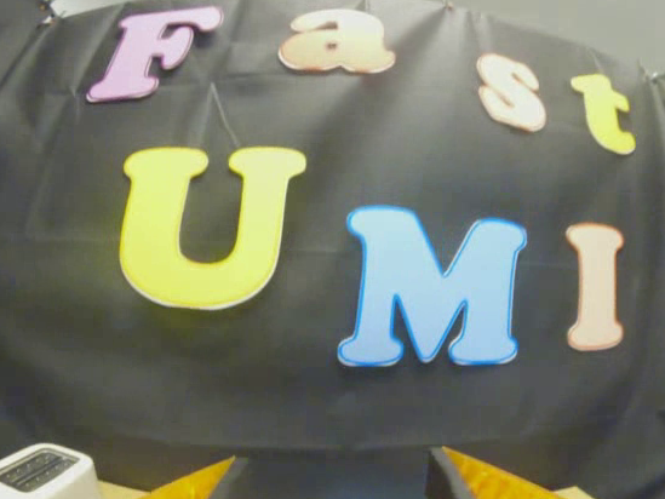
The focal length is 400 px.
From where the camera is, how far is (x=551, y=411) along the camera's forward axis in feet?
2.209

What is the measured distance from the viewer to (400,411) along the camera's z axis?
64.7 cm

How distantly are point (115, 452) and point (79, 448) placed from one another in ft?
0.306

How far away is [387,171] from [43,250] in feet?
2.298

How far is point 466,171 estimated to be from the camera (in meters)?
0.726

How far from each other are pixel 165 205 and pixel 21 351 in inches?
18.35

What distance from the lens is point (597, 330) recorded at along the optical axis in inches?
28.03

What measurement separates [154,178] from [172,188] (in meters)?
0.046

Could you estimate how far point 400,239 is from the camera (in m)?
0.685

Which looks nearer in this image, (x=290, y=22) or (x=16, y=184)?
(x=16, y=184)

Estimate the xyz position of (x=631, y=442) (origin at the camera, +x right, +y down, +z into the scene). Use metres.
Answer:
(0.821, 0.557, 0.681)

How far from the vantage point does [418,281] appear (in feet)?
2.222

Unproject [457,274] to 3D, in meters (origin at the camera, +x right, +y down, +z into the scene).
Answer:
(0.230, 0.049, 0.687)

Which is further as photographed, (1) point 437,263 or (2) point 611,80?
(2) point 611,80

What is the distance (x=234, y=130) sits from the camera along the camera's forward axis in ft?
2.333

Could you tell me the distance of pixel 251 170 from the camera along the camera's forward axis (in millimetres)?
691
